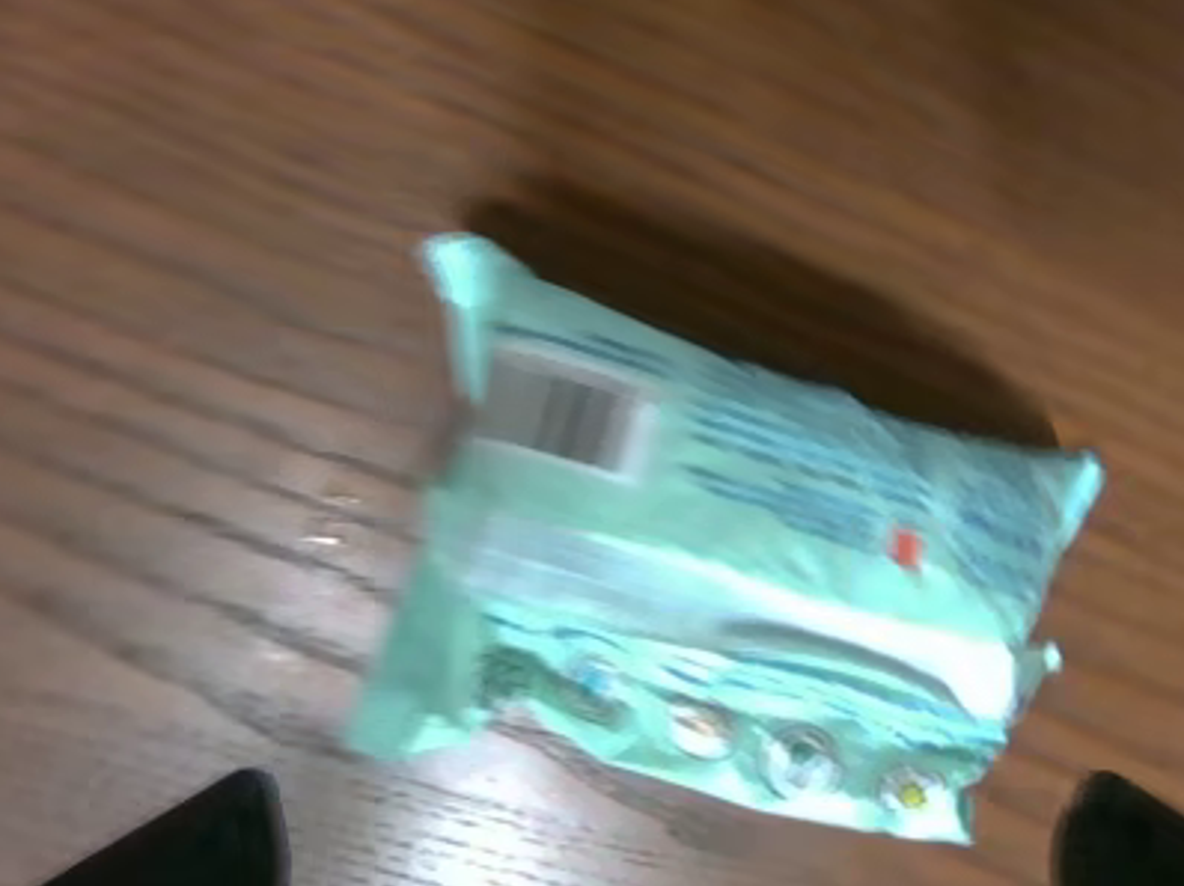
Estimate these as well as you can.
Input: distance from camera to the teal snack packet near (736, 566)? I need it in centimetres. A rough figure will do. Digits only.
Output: 14
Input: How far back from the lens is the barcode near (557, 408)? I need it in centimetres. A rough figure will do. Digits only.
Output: 14
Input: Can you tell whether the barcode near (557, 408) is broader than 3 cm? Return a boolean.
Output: false
